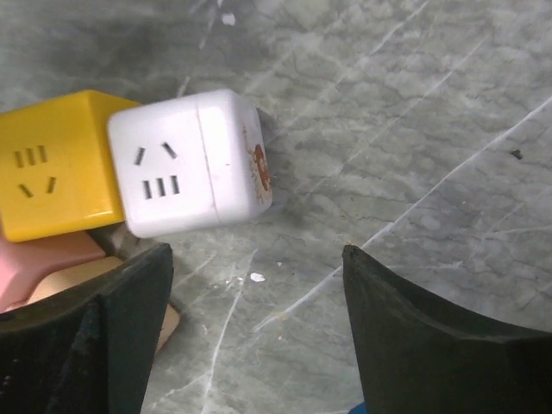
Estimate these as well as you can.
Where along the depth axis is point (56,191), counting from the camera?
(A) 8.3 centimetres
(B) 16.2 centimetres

(B) 16.2 centimetres

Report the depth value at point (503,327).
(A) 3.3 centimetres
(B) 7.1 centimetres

(B) 7.1 centimetres

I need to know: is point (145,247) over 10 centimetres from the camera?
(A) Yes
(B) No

(A) Yes

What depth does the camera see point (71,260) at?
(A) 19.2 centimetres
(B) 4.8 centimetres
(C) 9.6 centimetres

(A) 19.2 centimetres

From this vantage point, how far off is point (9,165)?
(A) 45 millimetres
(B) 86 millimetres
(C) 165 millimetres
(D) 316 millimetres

(C) 165 millimetres

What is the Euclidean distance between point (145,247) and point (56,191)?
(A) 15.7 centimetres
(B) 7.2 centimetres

(B) 7.2 centimetres

